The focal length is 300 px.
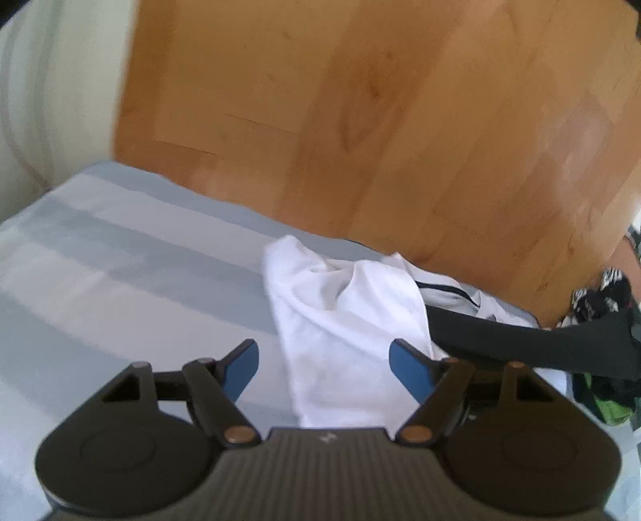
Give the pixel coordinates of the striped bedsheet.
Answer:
[120, 249]

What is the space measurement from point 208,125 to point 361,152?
17.2 centimetres

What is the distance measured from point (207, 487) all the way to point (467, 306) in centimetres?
35.1

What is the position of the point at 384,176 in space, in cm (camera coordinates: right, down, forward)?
(6.3, -11.1, 31.9)

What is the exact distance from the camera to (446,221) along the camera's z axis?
0.349 metres

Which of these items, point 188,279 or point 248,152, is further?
point 248,152

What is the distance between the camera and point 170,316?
0.200 m

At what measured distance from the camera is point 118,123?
10.36 inches

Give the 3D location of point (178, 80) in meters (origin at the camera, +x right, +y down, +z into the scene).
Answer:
(-0.162, -0.211, 0.242)

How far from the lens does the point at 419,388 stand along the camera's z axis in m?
0.109

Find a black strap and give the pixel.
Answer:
[521,345]

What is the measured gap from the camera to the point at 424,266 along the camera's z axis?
389mm

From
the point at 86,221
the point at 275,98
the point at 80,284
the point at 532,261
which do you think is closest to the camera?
the point at 80,284

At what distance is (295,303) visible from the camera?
22.8 cm

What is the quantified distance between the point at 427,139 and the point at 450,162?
0.128 feet

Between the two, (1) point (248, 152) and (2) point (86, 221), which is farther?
(1) point (248, 152)

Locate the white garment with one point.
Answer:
(341, 321)

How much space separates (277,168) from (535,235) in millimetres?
357

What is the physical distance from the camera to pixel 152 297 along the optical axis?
0.667ft

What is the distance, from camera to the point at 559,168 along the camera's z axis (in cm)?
27.9
